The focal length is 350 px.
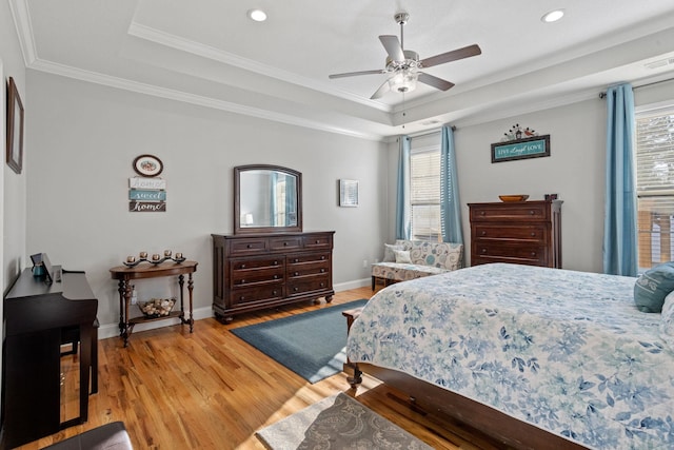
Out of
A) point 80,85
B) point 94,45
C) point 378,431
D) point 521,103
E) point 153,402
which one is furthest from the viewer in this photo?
point 521,103

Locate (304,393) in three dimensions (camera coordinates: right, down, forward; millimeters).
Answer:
(-226, 1187, 2438)

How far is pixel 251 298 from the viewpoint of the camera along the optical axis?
421 cm

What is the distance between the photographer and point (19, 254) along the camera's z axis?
277cm

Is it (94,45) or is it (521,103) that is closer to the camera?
(94,45)

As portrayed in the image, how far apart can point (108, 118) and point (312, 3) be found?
7.89ft

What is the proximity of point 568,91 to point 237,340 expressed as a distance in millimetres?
4546

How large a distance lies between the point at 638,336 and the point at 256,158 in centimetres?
422

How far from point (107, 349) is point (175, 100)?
2.71 metres

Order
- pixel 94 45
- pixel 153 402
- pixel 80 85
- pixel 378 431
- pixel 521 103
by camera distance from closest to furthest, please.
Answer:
pixel 378 431 → pixel 153 402 → pixel 94 45 → pixel 80 85 → pixel 521 103

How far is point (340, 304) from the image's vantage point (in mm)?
4867

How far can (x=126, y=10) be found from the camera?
7.89ft

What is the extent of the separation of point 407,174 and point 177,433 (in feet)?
16.3

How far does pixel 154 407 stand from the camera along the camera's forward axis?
227 cm

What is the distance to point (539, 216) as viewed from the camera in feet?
13.0

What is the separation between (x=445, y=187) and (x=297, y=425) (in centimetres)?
421

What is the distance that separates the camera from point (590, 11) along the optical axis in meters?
2.87

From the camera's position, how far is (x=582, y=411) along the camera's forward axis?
4.68 ft

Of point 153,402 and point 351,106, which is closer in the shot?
point 153,402

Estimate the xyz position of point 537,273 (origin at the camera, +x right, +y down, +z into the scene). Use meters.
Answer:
(1.64, 0.40, 2.83)

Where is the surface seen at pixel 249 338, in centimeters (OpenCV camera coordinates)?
(-89, 115, 351)

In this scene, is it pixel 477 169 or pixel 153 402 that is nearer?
pixel 153 402

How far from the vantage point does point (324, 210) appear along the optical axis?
18.0ft
